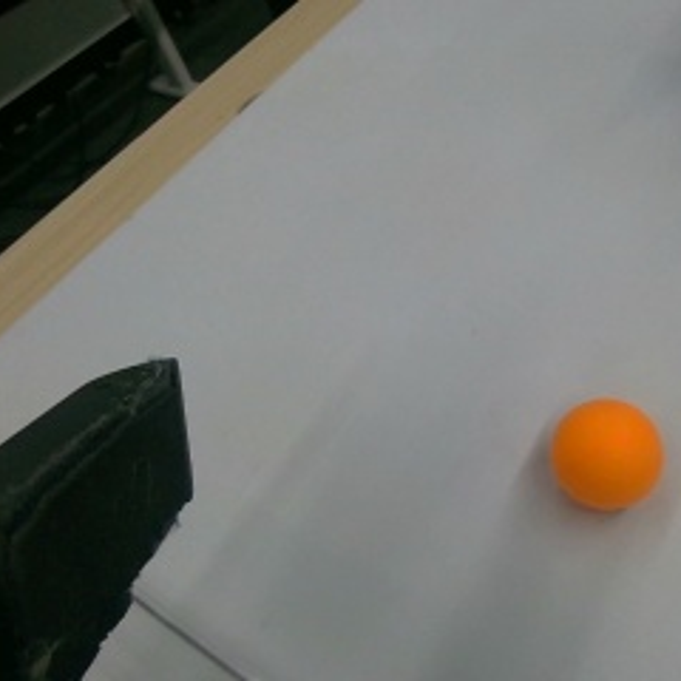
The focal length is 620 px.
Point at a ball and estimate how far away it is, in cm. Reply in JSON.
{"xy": [605, 455], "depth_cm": 21.4}
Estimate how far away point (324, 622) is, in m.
0.230
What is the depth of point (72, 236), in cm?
41.1
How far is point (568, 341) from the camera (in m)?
0.286
